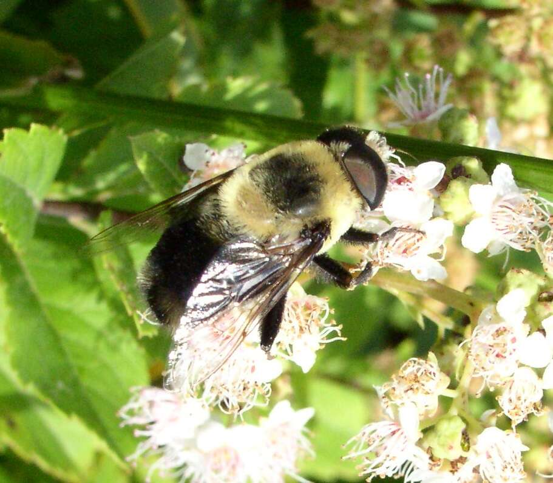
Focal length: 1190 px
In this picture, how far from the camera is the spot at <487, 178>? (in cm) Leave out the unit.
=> 6.7
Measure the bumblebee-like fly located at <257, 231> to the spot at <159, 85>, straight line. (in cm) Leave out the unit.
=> 2.4
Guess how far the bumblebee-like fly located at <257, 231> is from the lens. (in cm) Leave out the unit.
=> 6.5
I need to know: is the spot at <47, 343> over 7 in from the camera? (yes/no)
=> No.
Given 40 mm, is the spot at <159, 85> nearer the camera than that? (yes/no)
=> No.
